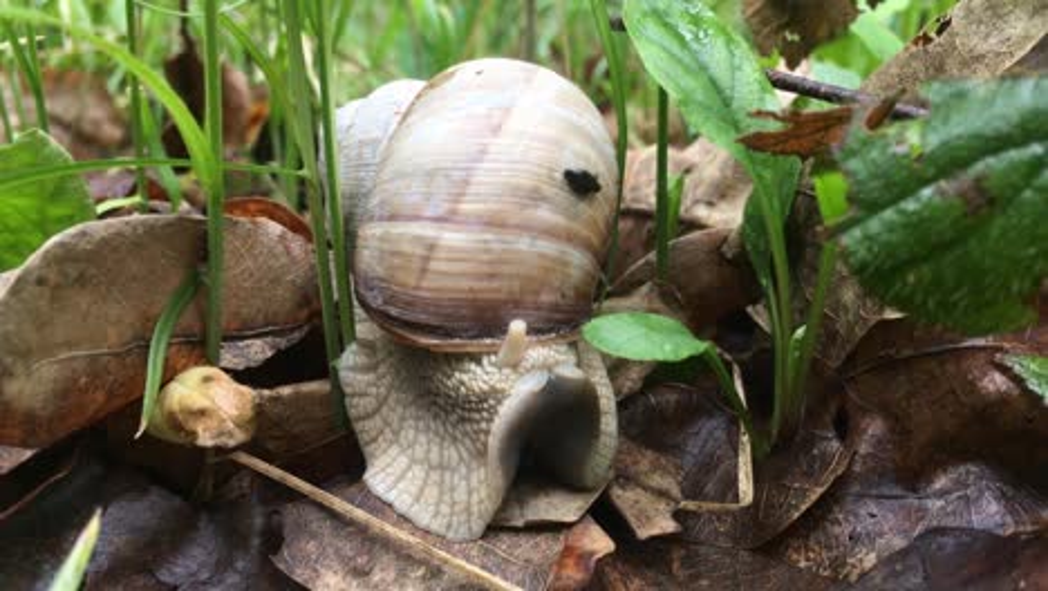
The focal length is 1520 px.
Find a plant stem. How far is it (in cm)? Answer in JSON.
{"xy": [663, 189], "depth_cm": 19.7}
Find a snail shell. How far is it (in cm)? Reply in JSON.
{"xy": [487, 209], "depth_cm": 19.0}
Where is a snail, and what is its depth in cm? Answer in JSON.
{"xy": [478, 287], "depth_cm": 18.9}
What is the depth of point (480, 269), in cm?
18.9
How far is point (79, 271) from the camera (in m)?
0.17
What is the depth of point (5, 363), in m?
0.16
